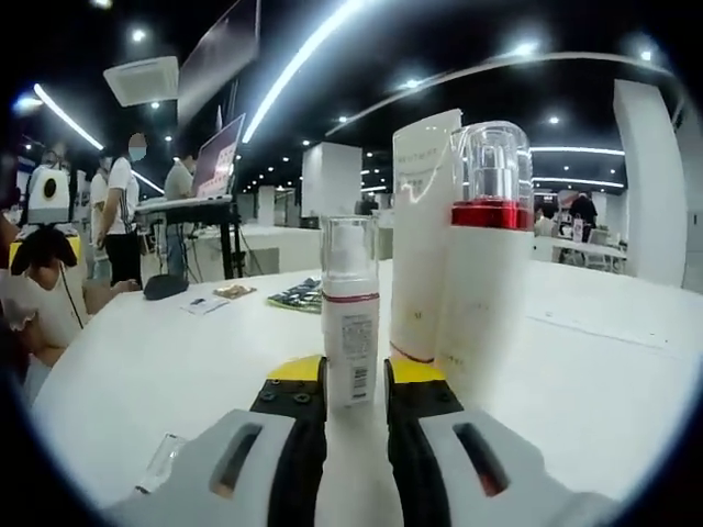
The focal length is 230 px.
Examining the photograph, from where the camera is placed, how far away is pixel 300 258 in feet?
6.42

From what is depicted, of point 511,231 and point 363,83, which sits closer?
point 511,231

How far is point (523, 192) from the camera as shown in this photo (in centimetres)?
8.1

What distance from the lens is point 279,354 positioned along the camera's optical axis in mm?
193

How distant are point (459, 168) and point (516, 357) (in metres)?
0.18

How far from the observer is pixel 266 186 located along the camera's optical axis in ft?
16.87

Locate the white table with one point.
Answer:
[165, 362]

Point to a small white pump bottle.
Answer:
(352,318)

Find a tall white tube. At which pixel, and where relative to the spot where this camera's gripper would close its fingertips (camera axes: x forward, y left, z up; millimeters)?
(423, 231), offset (-3, -26, 70)

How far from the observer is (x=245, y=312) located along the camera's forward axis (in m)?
0.28

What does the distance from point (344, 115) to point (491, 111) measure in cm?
252.0

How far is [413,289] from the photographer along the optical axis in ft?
0.44

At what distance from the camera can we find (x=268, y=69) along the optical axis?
6.581 feet

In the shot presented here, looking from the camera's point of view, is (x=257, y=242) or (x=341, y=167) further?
(x=341, y=167)

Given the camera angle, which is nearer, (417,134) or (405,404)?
(405,404)

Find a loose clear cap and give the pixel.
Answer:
[165,461]

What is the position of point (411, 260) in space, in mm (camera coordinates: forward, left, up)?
(134, -32, -2)

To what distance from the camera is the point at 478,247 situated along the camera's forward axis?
0.09 metres

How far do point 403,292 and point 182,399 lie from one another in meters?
0.18

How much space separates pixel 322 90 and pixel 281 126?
1.41 meters

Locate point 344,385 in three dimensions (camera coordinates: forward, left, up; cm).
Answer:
(11.8, 0.7, -7.3)

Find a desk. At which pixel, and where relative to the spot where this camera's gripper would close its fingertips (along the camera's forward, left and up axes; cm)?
[187, 203], offset (29.0, 39.6, 17.9)
